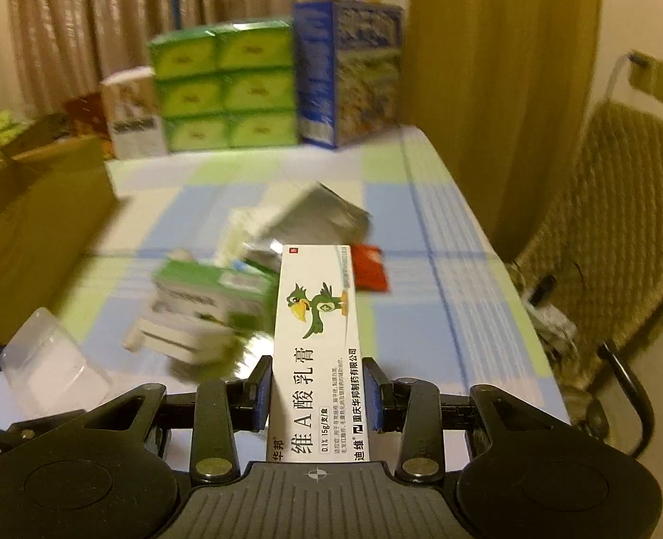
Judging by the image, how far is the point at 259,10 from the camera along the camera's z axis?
3.921 feet

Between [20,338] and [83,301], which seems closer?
[20,338]

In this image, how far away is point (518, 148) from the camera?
76.0 cm

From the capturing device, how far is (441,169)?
1.877ft

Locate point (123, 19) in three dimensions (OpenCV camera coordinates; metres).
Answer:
(-0.923, -1.161, 1.091)

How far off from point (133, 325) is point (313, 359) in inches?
10.63

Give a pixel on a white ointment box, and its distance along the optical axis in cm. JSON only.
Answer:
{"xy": [315, 355], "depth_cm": 13.1}

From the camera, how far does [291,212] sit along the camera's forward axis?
37.1cm

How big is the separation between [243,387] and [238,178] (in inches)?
19.69

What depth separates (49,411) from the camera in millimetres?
226

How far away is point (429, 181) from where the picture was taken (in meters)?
0.539

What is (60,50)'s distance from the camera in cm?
111.0

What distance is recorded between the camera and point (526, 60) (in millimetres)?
606

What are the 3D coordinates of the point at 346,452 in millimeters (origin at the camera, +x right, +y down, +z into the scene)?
(6, 61, 107)

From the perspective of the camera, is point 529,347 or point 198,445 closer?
point 198,445

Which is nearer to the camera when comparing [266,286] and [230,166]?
[266,286]

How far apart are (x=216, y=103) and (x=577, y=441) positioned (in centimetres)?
67.6

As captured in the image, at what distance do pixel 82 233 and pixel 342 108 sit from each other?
1.557 ft
